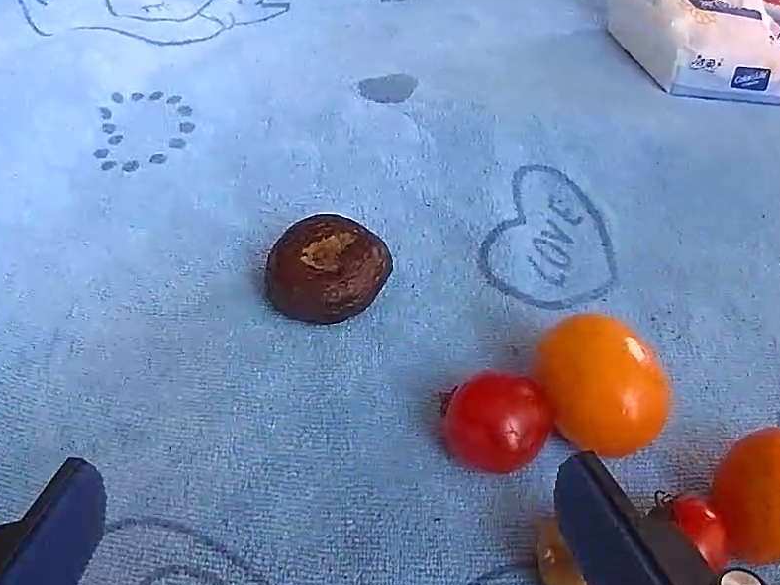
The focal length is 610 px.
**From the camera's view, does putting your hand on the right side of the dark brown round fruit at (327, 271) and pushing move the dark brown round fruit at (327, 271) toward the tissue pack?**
No

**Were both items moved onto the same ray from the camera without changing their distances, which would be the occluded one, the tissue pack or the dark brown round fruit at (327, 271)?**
The tissue pack

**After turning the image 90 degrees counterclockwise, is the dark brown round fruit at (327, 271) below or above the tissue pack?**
Below

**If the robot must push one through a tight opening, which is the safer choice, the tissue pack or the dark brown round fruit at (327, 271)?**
The dark brown round fruit

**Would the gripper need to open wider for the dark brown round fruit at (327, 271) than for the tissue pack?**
No

